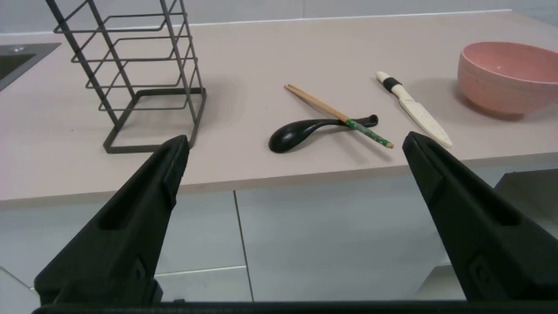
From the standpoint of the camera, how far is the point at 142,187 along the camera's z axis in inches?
3.72

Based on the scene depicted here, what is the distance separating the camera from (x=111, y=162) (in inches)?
14.70

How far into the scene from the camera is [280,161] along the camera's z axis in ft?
1.191

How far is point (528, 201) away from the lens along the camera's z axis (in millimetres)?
753

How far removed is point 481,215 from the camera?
81 millimetres

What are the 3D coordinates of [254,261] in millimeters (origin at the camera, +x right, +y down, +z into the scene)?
(-42, 173, 491)

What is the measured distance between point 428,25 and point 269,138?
0.648 m

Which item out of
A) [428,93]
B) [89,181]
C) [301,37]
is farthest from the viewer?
[301,37]

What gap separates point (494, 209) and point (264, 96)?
0.432 metres

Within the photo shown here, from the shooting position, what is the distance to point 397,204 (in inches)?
16.65

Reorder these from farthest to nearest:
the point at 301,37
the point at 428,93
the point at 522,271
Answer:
the point at 301,37 → the point at 428,93 → the point at 522,271

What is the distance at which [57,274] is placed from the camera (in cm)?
6.4

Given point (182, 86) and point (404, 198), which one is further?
point (182, 86)

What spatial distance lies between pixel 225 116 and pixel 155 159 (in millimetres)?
347

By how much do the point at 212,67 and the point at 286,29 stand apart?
10.90 inches

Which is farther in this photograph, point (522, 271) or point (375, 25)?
point (375, 25)

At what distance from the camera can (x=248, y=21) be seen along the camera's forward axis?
0.796m

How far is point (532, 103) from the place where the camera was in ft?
1.264

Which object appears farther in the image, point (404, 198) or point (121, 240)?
point (404, 198)

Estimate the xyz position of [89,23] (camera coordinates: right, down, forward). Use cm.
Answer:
(-49.9, -36.1, 74.7)

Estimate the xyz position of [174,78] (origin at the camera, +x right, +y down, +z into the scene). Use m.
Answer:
(-0.199, -0.158, 0.548)

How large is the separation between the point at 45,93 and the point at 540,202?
1.143 m

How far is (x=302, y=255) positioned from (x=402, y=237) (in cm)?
17.6
